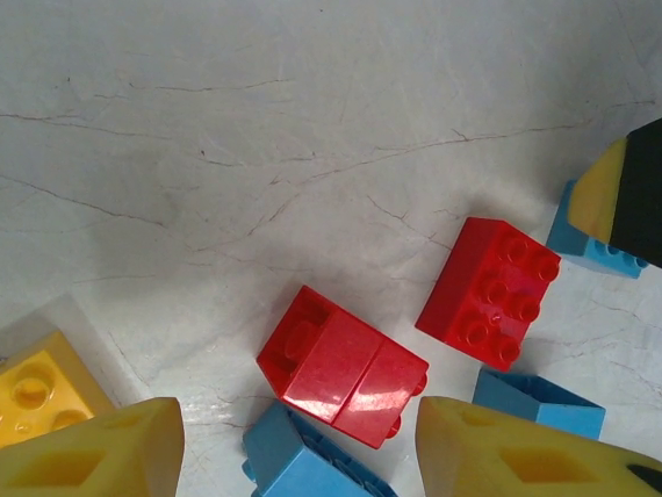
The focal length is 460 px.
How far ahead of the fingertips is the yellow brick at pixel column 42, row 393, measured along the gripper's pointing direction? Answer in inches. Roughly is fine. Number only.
1
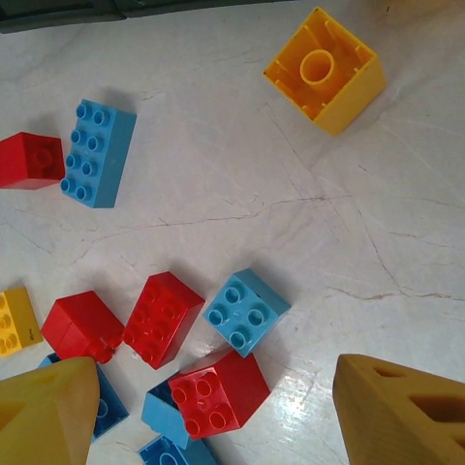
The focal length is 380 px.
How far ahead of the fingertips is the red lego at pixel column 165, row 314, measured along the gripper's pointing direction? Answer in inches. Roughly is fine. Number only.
4
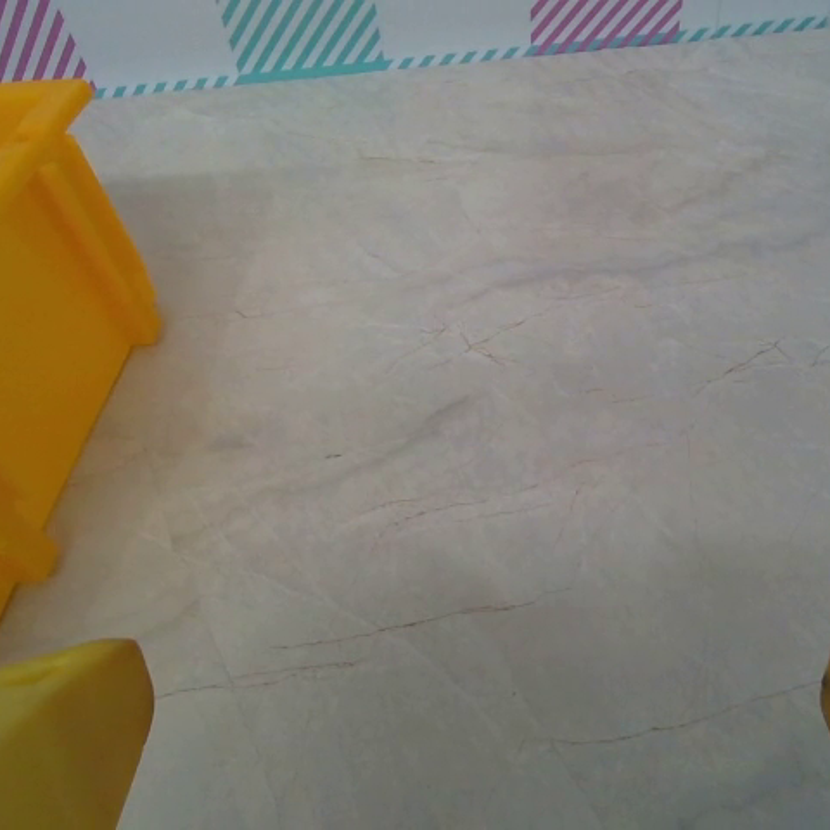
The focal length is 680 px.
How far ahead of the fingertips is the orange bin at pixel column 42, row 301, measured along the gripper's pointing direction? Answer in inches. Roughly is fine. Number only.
4
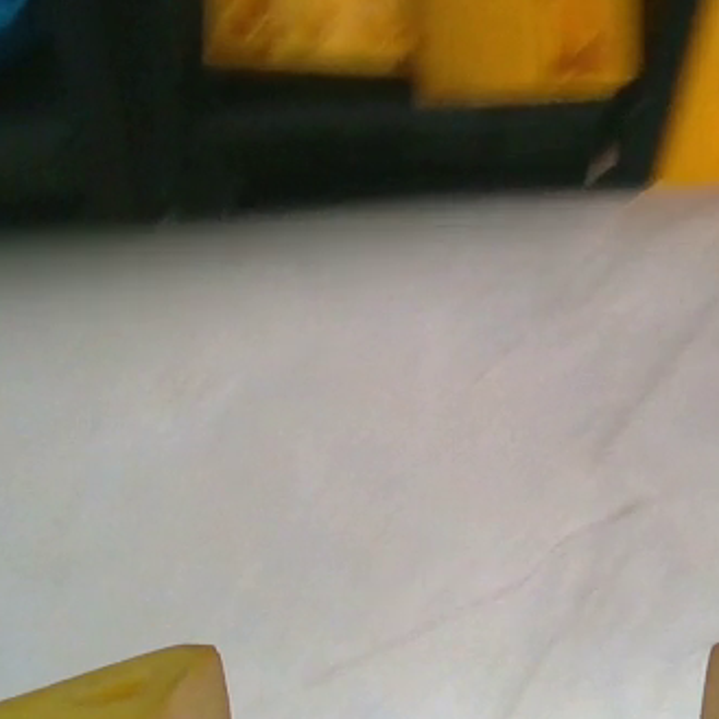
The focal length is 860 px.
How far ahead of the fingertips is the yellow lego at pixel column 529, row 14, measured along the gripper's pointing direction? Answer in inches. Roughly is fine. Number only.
5
